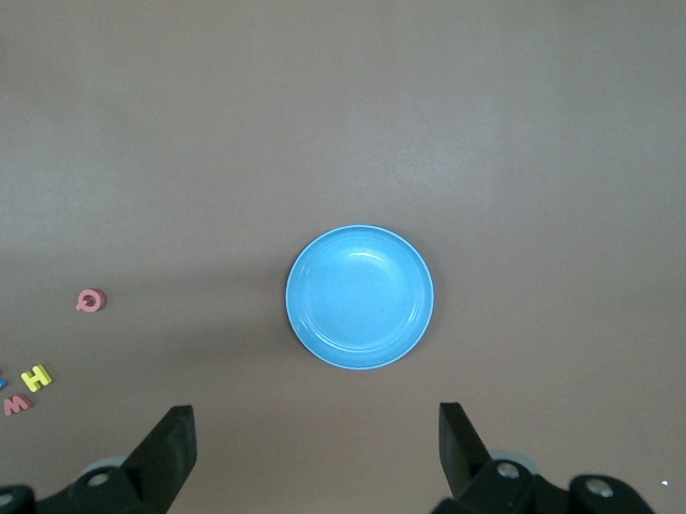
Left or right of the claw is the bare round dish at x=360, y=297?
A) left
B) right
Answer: B
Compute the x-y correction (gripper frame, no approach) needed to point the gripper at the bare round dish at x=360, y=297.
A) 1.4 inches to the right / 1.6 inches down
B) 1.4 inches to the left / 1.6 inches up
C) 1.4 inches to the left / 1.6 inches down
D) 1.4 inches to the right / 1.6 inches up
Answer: A
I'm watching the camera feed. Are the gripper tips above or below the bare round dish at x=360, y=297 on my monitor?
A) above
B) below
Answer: B
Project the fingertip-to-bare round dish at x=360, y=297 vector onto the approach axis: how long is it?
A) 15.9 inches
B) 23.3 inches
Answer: A
